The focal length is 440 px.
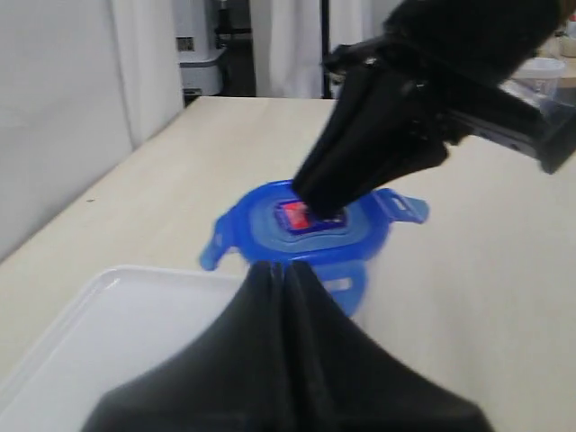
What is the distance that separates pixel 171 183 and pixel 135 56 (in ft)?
0.802

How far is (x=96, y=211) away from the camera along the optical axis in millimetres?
573

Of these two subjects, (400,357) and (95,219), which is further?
(95,219)

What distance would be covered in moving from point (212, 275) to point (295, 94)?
66.1cm

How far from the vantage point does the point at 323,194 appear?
220mm

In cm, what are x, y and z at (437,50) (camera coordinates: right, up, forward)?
(6.6, 6.3, 19.4)

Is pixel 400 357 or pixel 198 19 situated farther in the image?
pixel 198 19

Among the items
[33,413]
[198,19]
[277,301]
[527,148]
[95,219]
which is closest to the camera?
[277,301]

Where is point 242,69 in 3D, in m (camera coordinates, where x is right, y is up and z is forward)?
(-0.303, 0.876, 3.081)

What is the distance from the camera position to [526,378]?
34.0cm

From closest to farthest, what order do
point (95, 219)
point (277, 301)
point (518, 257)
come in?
point (277, 301)
point (518, 257)
point (95, 219)

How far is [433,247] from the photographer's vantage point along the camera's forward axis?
47.7cm

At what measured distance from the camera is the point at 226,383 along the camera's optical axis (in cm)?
6.0

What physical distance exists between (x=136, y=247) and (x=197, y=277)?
103 millimetres

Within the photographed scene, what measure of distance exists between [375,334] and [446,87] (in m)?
0.251

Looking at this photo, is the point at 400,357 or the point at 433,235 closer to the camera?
the point at 400,357

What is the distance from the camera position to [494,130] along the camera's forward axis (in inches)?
7.45

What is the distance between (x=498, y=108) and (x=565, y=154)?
3.1cm

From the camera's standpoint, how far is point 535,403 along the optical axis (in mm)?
322

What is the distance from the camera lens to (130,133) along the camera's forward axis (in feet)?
2.506

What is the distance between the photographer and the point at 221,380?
6.1 cm

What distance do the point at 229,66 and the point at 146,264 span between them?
2831 millimetres

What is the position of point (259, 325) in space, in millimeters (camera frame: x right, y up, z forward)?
(-5, -24, 81)
